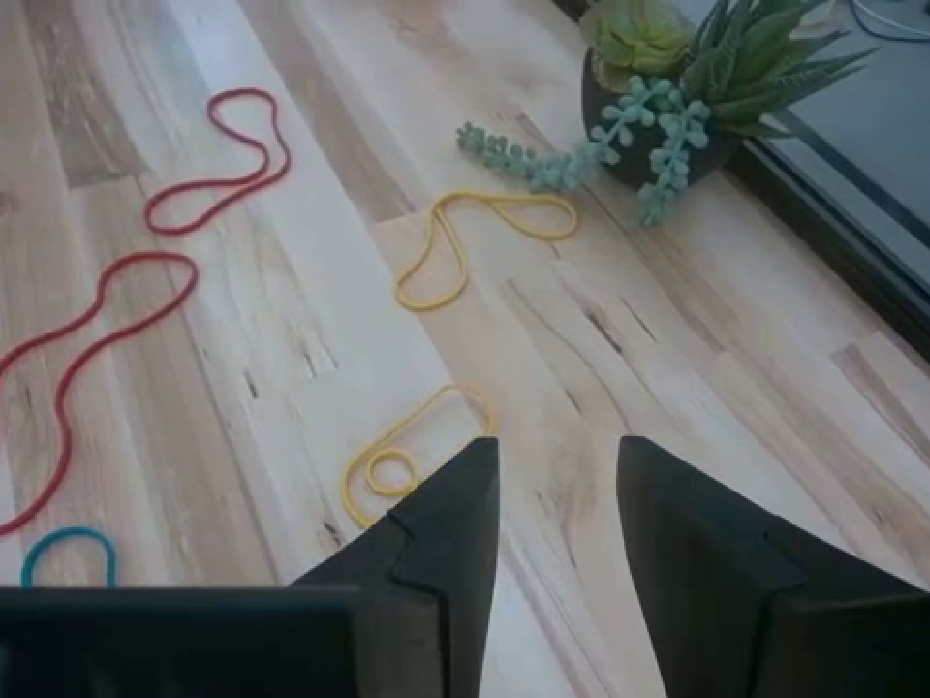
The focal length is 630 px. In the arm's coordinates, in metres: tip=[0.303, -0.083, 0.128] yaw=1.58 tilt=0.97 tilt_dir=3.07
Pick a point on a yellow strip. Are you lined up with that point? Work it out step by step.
Yellow strip: at (374, 452)
Spot straight below the gripper: (483, 634)
Gap right in the image ≈ -0.046 m
Gap up in the image ≈ 0.070 m
Image right, in the arm's axes = (cos(yaw), sin(yaw)) = (cos(1.58), sin(1.58)) = (-0.009, 1.000)
Image up, in the arm's axes = (-sin(yaw), cos(yaw)) = (-1.000, -0.009)
Move = gap right * image right + gap up * image up = -0.046 * (-0.009, 1.000) + 0.070 * (-1.000, -0.009) = (-0.070, -0.047) m
Goal = tip + move = (0.303, -0.083) + (-0.070, -0.047) = (0.233, -0.130) m
Distance to move = sqrt((-0.070)^2 + (-0.047)^2) = 0.084 m
Lined up (within 0.02 m)? 0.084 >= 0.02, so no
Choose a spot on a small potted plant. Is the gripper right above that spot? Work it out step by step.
Small potted plant: at (684, 84)
Spot straight below the gripper: (483, 634)
Gap right in the image ≈ 0.089 m
Gap up in the image ≈ 0.240 m
Image right, in the arm's axes = (cos(yaw), sin(yaw)) = (cos(1.58), sin(1.58)) = (-0.009, 1.000)
Image up, in the arm's axes = (-sin(yaw), cos(yaw)) = (-1.000, -0.009)
Move = gap right * image right + gap up * image up = 0.089 * (-0.009, 1.000) + 0.240 * (-1.000, -0.009) = (-0.241, 0.087) m
Goal = tip + move = (0.303, -0.083) + (-0.241, 0.087) = (0.062, 0.004) m
Distance to move = sqrt((-0.241)^2 + 0.087^2) = 0.256 m
Lined up (within 0.02 m)? 0.256 >= 0.02, so no
